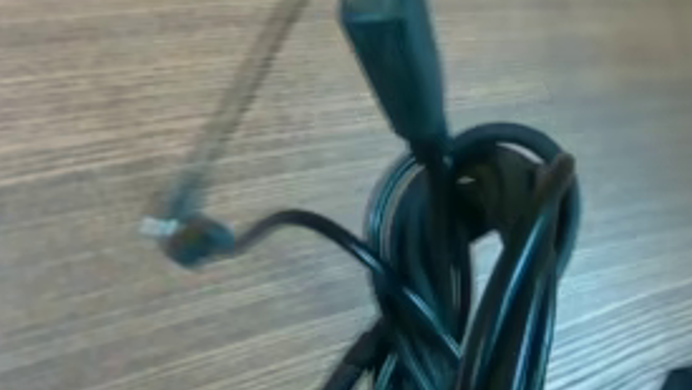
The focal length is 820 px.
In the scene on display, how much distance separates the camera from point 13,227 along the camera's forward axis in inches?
12.51

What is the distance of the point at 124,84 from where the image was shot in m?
0.345

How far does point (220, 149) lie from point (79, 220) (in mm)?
62

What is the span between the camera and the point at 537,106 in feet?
1.415

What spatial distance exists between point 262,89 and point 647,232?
0.232 metres

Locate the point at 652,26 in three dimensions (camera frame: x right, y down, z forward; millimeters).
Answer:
(190, -105, 483)

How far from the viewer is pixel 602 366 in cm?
41.5

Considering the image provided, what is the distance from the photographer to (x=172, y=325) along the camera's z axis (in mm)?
333

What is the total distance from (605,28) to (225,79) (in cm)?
23.2

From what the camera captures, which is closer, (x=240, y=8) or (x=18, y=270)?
(x=18, y=270)

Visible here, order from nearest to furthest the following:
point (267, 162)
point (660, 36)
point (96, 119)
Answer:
point (96, 119) < point (267, 162) < point (660, 36)

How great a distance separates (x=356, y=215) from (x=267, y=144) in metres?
0.050

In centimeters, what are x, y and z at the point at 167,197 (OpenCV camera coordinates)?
(-7.0, 0.1, 34.3)

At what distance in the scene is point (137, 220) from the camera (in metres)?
0.336

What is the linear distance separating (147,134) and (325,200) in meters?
0.080

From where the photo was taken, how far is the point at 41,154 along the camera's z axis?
32.7cm

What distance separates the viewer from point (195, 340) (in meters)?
0.335

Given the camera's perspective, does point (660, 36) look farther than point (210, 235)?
Yes

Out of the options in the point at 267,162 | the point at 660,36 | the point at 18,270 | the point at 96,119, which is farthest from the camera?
the point at 660,36

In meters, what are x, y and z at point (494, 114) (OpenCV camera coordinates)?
(0.078, -0.042, 0.418)

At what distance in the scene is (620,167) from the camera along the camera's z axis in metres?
0.448

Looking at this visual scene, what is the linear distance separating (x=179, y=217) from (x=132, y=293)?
0.035 meters
